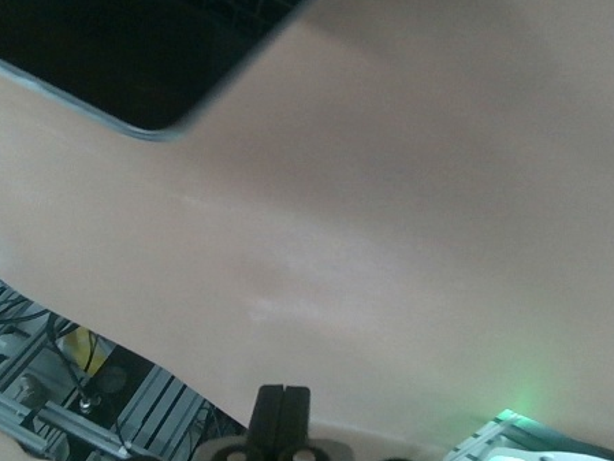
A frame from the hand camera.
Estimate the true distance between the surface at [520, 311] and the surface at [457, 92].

182 millimetres

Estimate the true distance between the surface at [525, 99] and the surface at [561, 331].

192 millimetres

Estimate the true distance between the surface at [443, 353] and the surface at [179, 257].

253 millimetres

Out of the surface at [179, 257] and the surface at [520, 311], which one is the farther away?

The surface at [179, 257]

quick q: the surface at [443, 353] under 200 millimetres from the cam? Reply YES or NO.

NO

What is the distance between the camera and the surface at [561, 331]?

389 millimetres

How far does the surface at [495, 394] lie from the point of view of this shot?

464 millimetres

